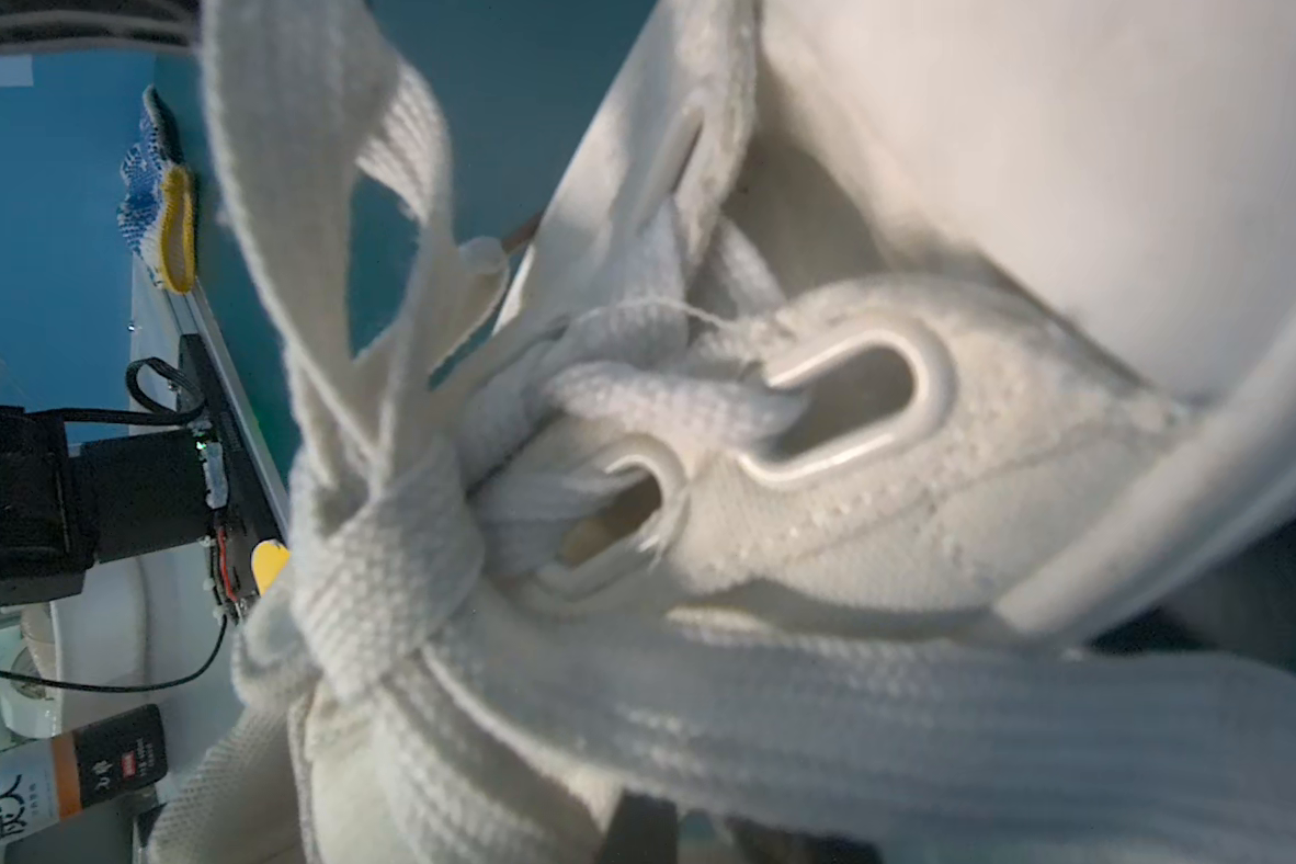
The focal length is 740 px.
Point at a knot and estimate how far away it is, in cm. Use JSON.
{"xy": [387, 575], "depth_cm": 7.5}
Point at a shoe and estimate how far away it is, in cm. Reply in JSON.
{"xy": [1147, 90], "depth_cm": 5.1}
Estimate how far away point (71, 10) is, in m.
0.087
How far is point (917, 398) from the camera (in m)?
0.063
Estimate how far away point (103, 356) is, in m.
0.659
